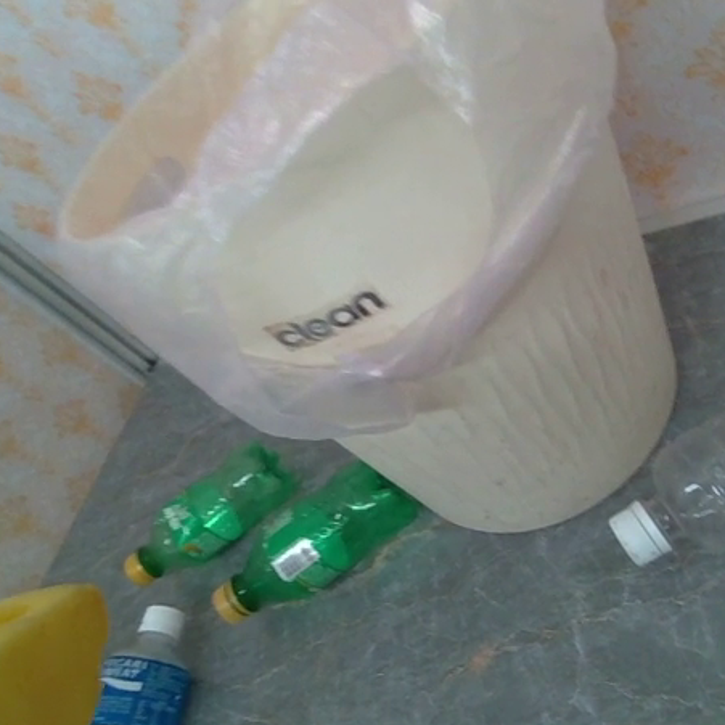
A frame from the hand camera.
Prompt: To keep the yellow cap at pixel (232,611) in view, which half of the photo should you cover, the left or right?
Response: right

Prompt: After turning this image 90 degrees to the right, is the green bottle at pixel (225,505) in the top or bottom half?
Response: top

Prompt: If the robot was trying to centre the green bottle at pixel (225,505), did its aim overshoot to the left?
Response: no

